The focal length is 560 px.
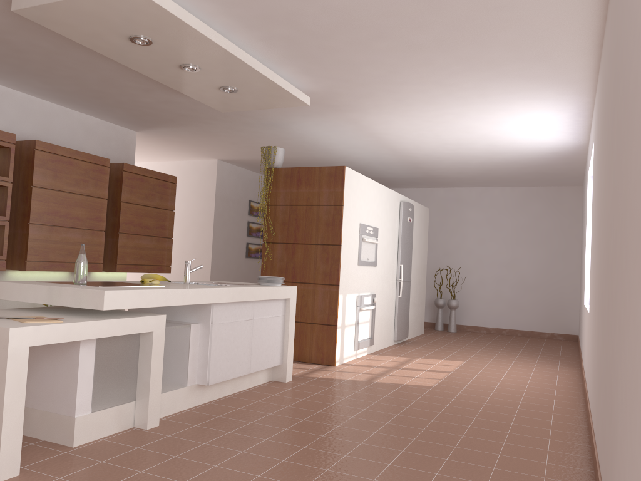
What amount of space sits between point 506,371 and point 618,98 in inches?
162

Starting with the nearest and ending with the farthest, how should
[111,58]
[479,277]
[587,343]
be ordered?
1. [111,58]
2. [587,343]
3. [479,277]

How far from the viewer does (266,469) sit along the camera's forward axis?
2.63 meters

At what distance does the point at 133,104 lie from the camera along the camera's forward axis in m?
5.55

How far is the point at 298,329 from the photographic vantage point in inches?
223

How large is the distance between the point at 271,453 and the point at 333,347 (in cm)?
266

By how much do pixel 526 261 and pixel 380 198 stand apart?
12.6 ft

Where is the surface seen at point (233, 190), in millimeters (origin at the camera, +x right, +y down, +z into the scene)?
(-1362, -782, 8719)

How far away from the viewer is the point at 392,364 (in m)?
5.79

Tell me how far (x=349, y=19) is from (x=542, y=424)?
291 centimetres

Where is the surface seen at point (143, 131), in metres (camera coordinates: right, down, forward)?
(-2.13, -1.32, 6.70)

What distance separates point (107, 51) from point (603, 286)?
3.38 metres

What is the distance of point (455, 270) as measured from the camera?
383 inches

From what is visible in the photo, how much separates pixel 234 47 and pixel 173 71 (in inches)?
25.6

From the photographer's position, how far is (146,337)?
10.5ft

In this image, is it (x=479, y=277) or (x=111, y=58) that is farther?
(x=479, y=277)

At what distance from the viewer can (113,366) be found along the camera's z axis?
3.03 m

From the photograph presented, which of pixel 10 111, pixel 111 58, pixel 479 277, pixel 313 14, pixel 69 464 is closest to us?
pixel 69 464

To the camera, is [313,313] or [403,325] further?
[403,325]

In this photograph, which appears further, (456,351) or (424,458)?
(456,351)

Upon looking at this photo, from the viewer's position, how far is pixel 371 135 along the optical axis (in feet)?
20.8

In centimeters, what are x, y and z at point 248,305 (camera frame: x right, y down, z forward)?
(-53, 48, 410)

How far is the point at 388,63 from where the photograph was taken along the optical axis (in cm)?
410
